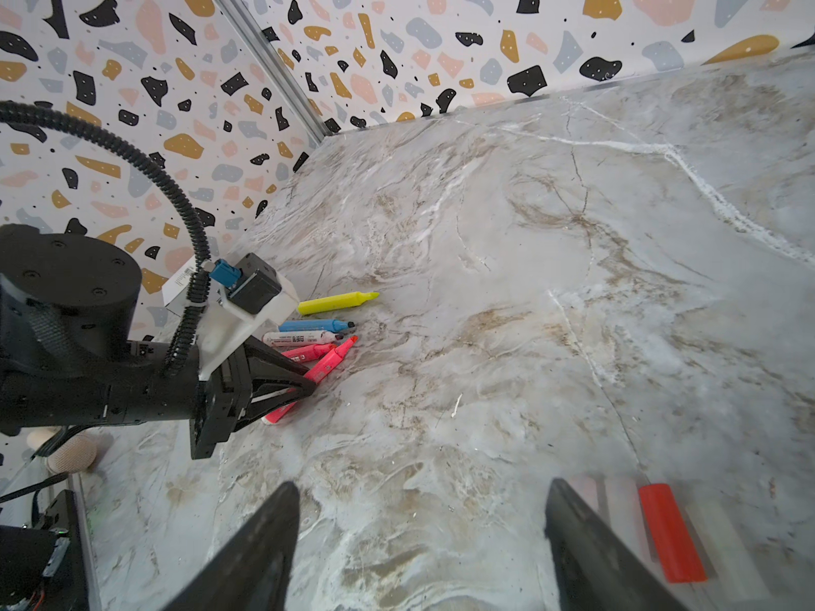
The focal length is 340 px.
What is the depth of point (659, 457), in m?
0.19
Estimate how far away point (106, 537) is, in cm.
37.9
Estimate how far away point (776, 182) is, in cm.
25.0
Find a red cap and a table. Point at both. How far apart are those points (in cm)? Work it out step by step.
Red cap: at (670, 532), depth ≈ 16.5 cm
Table: at (576, 265), depth ≈ 29.1 cm
Difference in the image plane ≈ 13.4 cm
Depth difference = 29.1 − 16.5 = 12.6 cm
Distance = √(difference in the image plane² + depth difference²) = √(13.4² + 12.6²) = 18.4 cm
